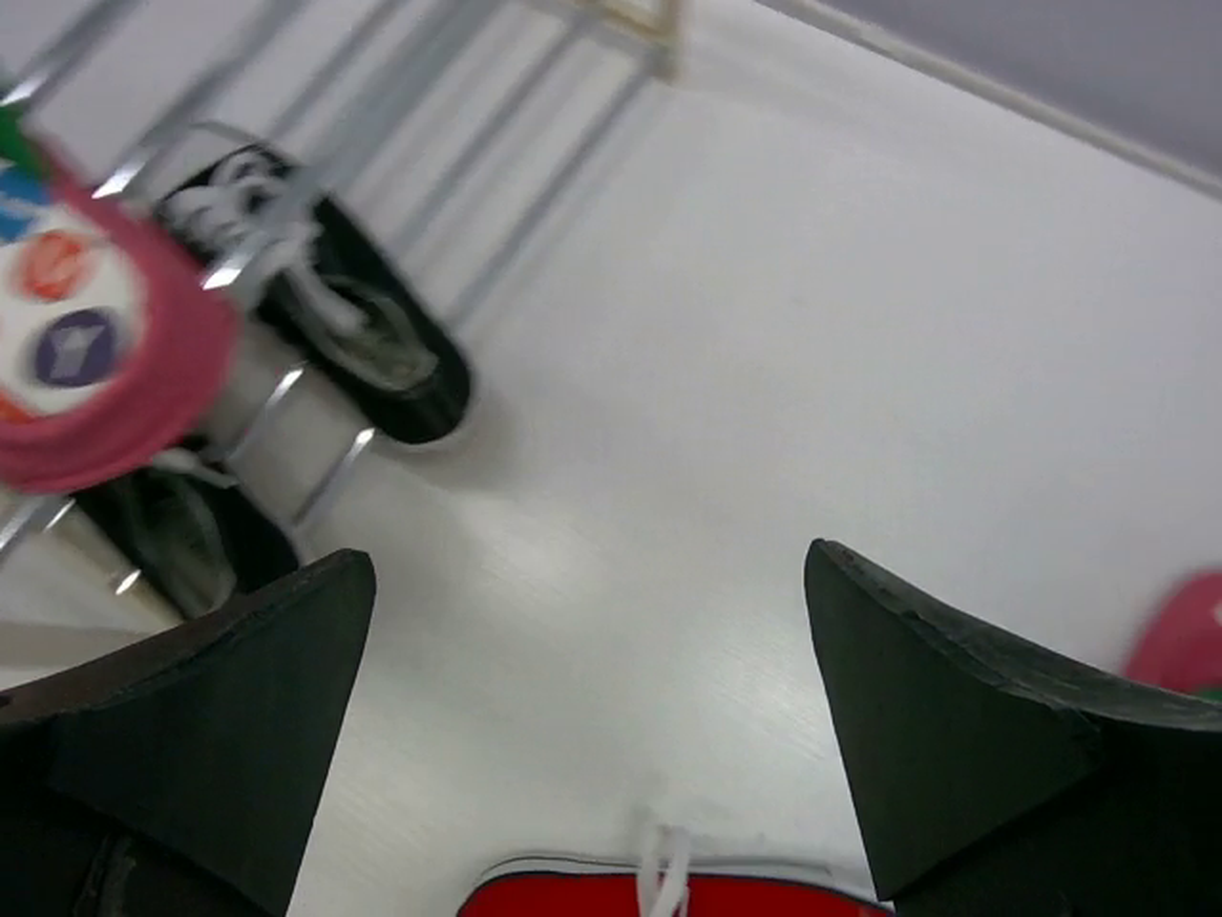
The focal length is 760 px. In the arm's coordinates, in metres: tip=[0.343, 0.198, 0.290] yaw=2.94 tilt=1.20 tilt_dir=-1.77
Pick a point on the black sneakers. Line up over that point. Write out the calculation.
Black sneakers: at (363, 325)
Where the gripper would land: (614, 662)
Error right in the image ≈ -0.125 m
Error up in the image ≈ 0.164 m
Image right, in the arm's axes = (cos(yaw), sin(yaw)) = (cos(2.94), sin(2.94)) = (-0.980, 0.200)
Image up, in the arm's axes = (-sin(yaw), cos(yaw)) = (-0.200, -0.980)
Move = error right × image right + error up × image up = -0.125 × (-0.980, 0.200) + 0.164 × (-0.200, -0.980) = (0.090, -0.186) m
Target = tip + move = (0.343, 0.198) + (0.090, -0.186) = (0.433, 0.012) m
Distance to move = √(0.090² + (-0.186)²) = 0.207 m
Lined up before the move (within 0.02 m)? 0.207 ≥ 0.02, so no
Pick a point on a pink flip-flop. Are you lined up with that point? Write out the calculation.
Pink flip-flop: at (96, 354)
Where the gripper would land: (614, 662)
Error right in the image ≈ -0.145 m
Error up in the image ≈ 0.071 m
Image right, in the arm's axes = (cos(yaw), sin(yaw)) = (cos(2.94), sin(2.94)) = (-0.980, 0.200)
Image up, in the arm's axes = (-sin(yaw), cos(yaw)) = (-0.200, -0.980)
Move = error right × image right + error up × image up = -0.145 × (-0.980, 0.200) + 0.071 × (-0.200, -0.980) = (0.128, -0.099) m
Target = tip + move = (0.343, 0.198) + (0.128, -0.099) = (0.471, 0.099) m
Distance to move = √(0.128² + (-0.099)²) = 0.162 m
Lined up (within 0.02 m)? 0.162 ≥ 0.02, so no
